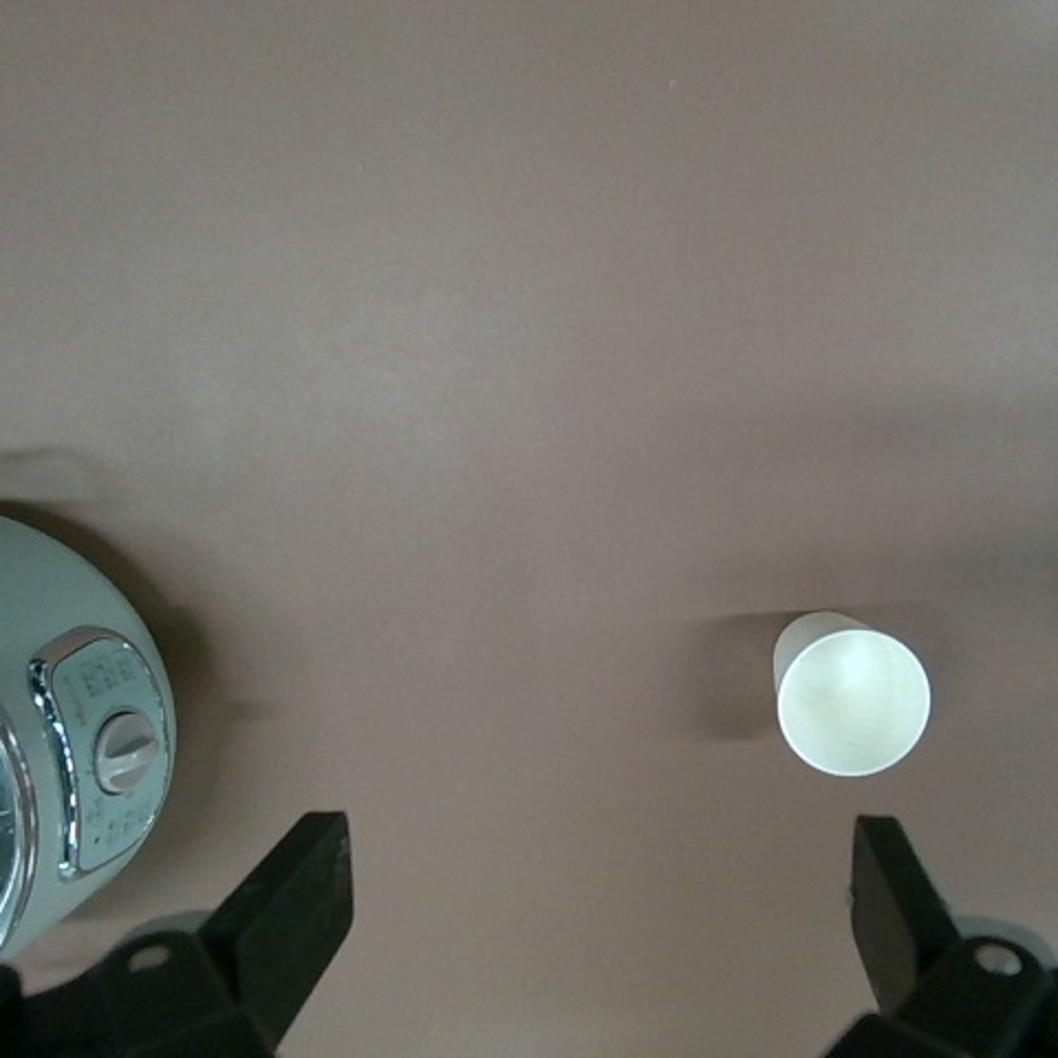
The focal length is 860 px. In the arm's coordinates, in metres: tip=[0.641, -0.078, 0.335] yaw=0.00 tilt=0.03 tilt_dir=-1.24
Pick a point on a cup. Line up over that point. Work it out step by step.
Cup: pixel (851, 688)
Going straight down, the gripper lands at: (631, 575)
Offset right in the image: about 0.114 m
Offset up in the image: about -0.051 m
Image right, in the arm's axes = (cos(yaw), sin(yaw)) = (cos(0.00), sin(0.00)) = (1.000, 0.000)
Image up, in the arm's axes = (-sin(yaw), cos(yaw)) = (0.000, 1.000)
Move = offset right * image right + offset up * image up = 0.114 * (1.000, 0.000) + (-0.051) * (0.000, 1.000) = (0.114, -0.051) m
New position = tip + move = (0.641, -0.078) + (0.114, -0.051) = (0.755, -0.129) m
Distance to move = sqrt(0.114^2 + (-0.051)^2) = 0.125 m
Lined up before moving (within 0.02 m)? 0.125 >= 0.02, so no
